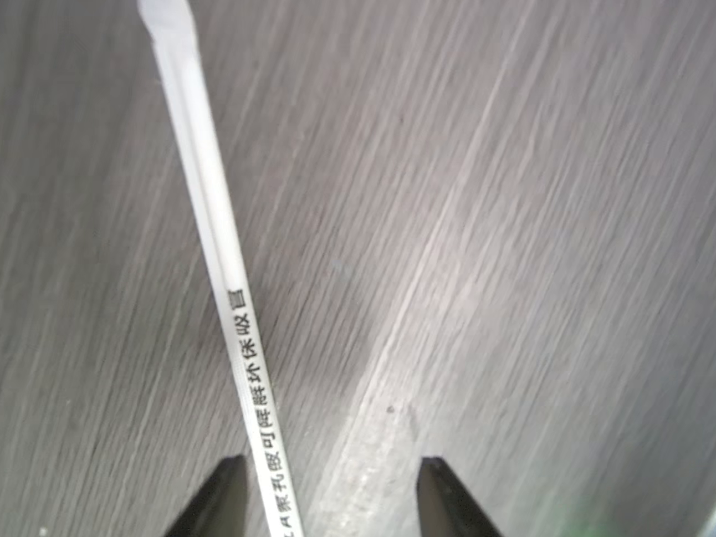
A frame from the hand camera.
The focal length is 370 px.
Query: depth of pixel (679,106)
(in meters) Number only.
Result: 0.125
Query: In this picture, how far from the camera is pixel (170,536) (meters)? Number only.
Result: 0.068
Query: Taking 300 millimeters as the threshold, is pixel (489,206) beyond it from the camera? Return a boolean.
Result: False
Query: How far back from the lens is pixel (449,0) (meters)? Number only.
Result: 0.110
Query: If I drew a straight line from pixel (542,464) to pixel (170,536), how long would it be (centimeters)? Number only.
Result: 13.0
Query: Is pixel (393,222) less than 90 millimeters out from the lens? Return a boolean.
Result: False
